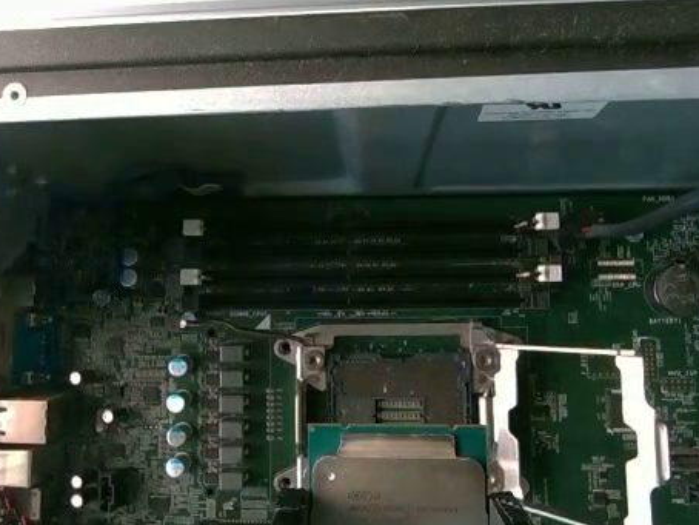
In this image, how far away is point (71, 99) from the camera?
11.6 centimetres

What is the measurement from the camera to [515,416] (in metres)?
0.254

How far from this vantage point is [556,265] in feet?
0.784

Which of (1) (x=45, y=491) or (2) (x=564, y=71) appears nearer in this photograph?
(2) (x=564, y=71)

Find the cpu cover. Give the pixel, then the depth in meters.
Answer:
(641, 448), 0.201 meters

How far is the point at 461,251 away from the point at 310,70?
15.5 centimetres

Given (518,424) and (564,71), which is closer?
(564,71)

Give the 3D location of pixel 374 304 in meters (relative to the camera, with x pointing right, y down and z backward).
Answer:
(0.010, 0.017, -0.257)

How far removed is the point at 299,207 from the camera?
26.2cm

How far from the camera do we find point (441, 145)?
7.36 inches

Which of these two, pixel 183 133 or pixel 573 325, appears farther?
pixel 573 325

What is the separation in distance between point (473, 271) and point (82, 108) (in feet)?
0.579

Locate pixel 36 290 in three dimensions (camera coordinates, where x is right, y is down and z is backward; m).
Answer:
(-0.137, 0.012, -0.262)

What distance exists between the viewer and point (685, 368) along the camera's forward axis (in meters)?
0.253

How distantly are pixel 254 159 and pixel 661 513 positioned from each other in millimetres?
210

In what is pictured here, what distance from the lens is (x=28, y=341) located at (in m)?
0.255

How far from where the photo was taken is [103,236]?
0.872 ft

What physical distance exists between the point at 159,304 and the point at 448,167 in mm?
136
